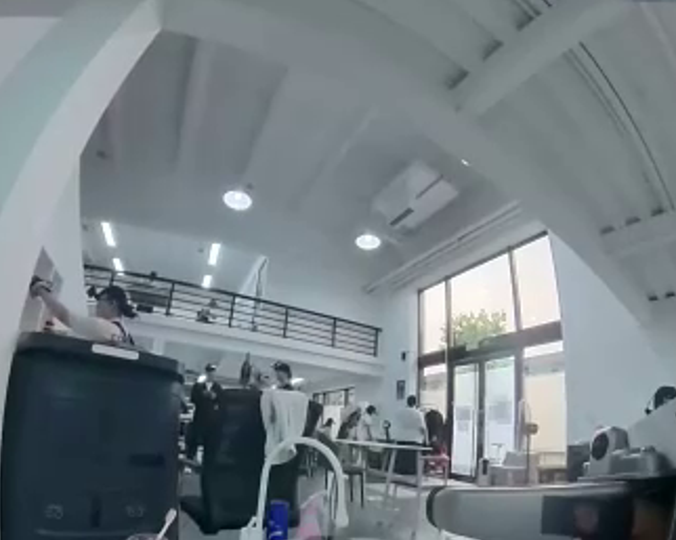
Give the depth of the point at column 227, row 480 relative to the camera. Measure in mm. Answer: ~1003 millimeters
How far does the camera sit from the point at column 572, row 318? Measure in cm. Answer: ~403.0 centimeters
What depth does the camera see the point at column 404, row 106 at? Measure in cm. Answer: ~159.1 centimeters
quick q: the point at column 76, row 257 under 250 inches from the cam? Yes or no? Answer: Yes
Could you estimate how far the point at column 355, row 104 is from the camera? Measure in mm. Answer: ~4827 millimeters
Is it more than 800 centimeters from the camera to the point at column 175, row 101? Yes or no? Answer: No
